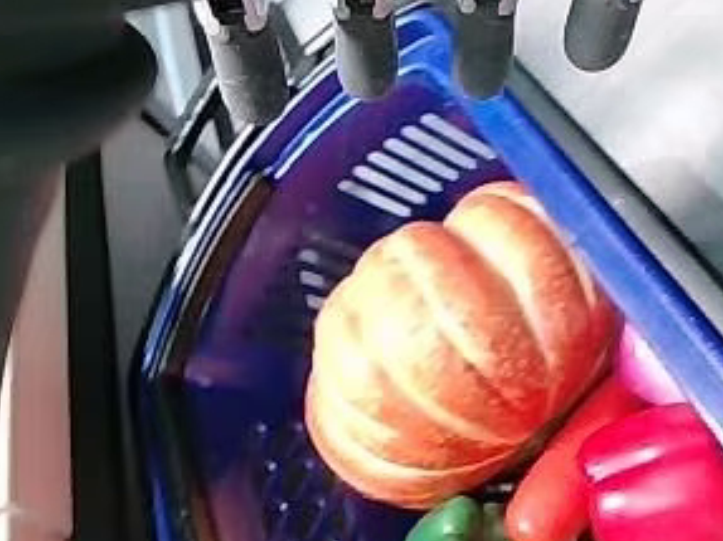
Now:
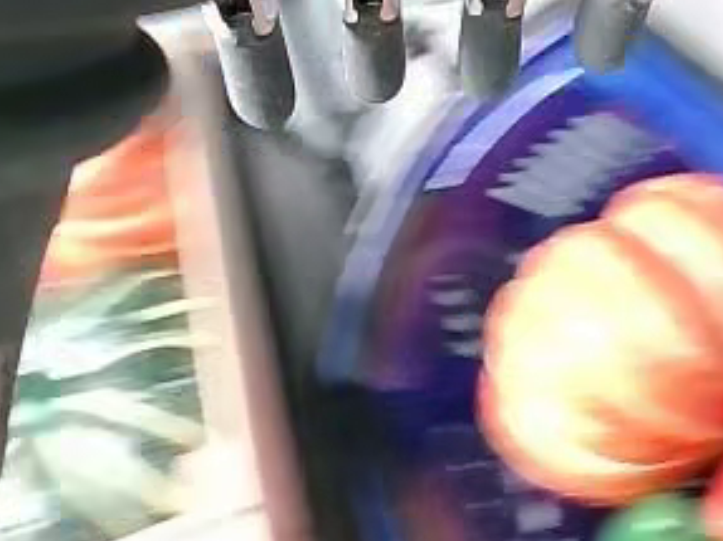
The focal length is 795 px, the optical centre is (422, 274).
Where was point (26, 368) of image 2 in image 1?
out of view
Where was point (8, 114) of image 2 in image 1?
on the gripper
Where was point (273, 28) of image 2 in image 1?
on the gripper
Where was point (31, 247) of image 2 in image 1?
on the gripper
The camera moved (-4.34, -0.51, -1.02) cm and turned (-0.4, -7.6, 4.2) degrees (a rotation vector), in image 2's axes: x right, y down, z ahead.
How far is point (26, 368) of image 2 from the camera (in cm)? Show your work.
In image 1: out of view, so can't triangulate
Estimated depth ≈ 51.3 cm
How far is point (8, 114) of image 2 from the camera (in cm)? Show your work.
In image 1: it moves with the camera, so can't triangulate
Estimated depth ≈ 5.6 cm
